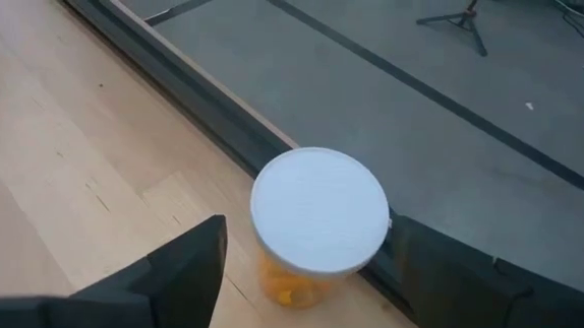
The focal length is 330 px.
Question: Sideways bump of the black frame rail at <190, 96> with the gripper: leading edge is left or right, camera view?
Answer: left

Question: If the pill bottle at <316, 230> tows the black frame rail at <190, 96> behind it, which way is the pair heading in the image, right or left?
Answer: right

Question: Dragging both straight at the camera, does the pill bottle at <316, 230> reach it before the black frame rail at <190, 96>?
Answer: yes

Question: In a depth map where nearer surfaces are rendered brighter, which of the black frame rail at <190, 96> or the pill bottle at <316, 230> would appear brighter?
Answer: the pill bottle

